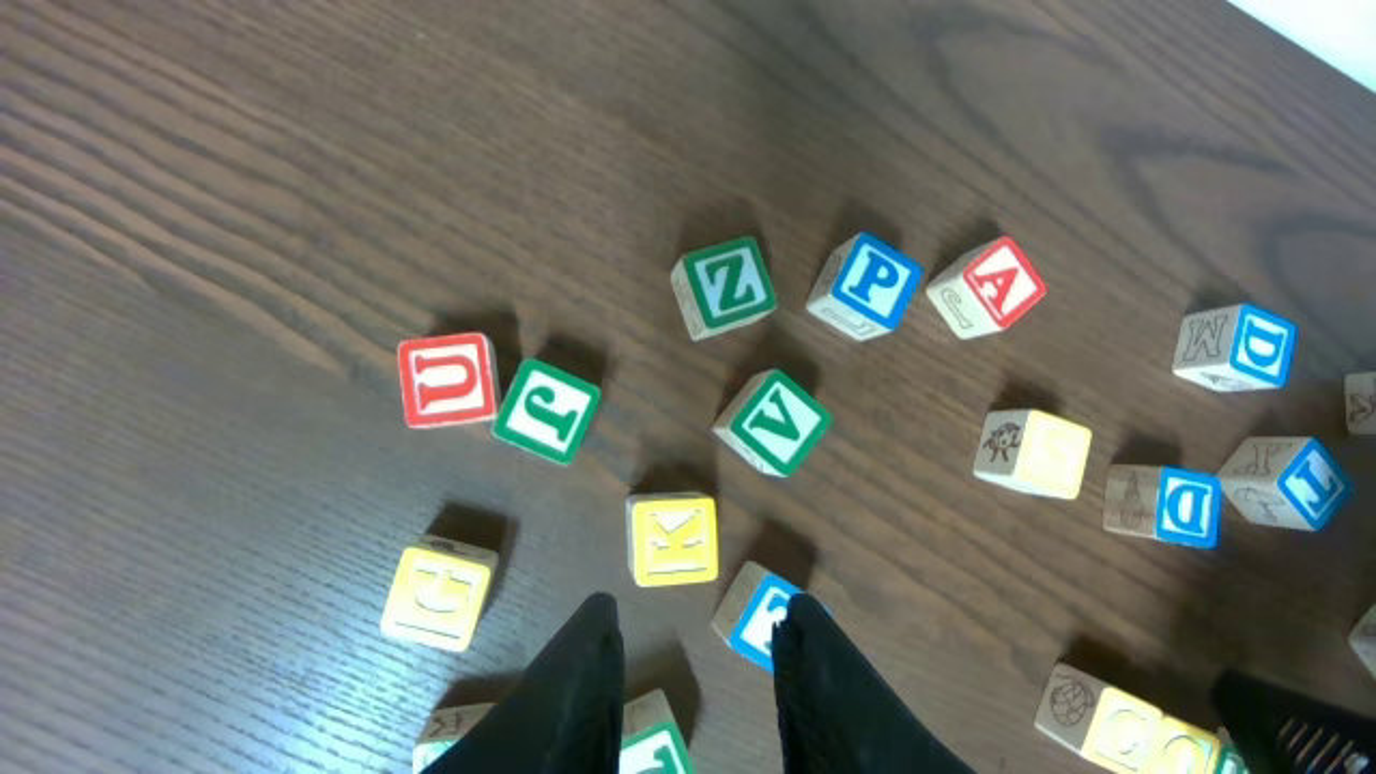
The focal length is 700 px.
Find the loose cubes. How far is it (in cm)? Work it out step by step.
Pixel: (732, 291)
Endpoints: (710, 246), (735, 328)
Span in pixels = sqrt((735 - 710)**2 + (328 - 246)**2) = 86 px
Actual span ~ 3.2 cm
Depth = focal length * actual span / span in pixels = 700 * 3.2 / 86 = 26.0 cm
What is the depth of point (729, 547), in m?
0.286
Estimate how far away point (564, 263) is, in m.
0.282
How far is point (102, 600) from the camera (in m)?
0.245
